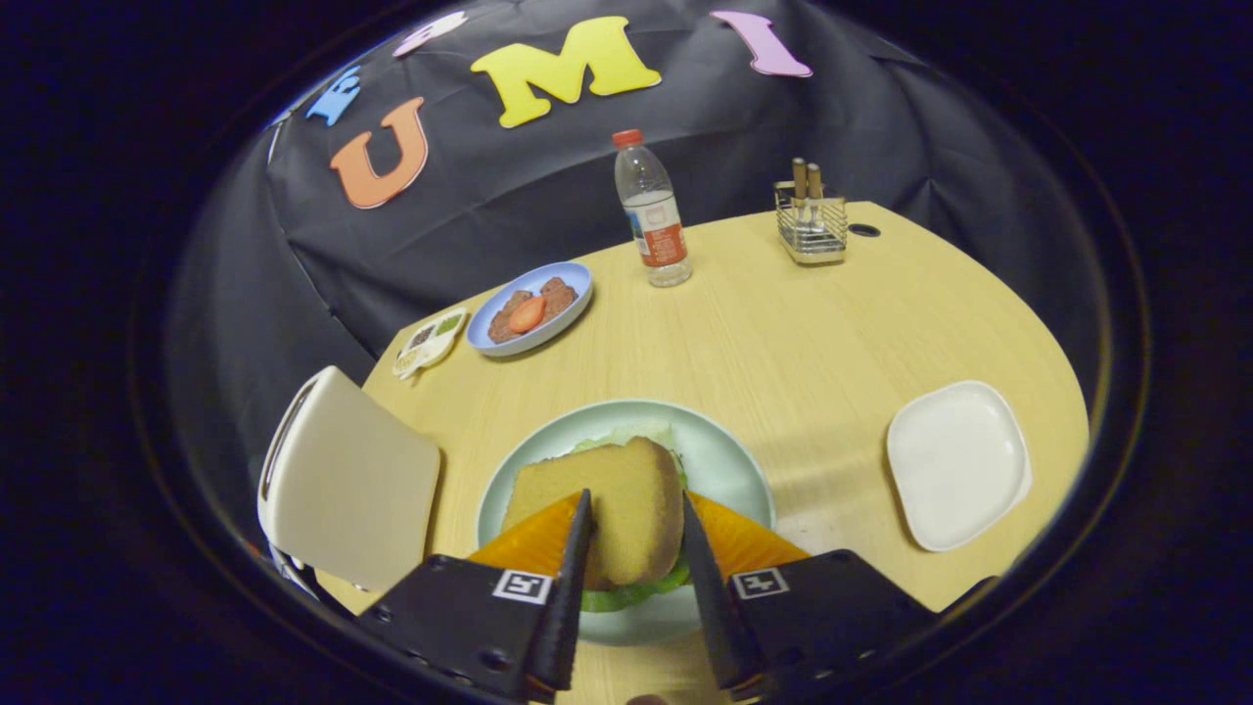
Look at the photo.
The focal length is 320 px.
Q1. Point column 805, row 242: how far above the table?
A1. Roughly 4.4 centimeters.

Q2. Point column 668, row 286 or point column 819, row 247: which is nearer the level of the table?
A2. Point column 668, row 286.

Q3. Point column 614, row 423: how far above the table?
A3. Roughly 1.6 centimeters.

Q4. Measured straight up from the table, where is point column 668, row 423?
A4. Roughly 1.8 centimeters.

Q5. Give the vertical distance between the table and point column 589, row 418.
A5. Roughly 2.2 centimeters.

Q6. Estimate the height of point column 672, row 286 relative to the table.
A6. Roughly 0.0 centimeters.

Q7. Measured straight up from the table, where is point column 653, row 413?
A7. Roughly 2.2 centimeters.

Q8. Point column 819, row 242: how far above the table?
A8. Roughly 4.3 centimeters.

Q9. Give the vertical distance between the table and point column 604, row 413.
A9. Roughly 2.4 centimeters.

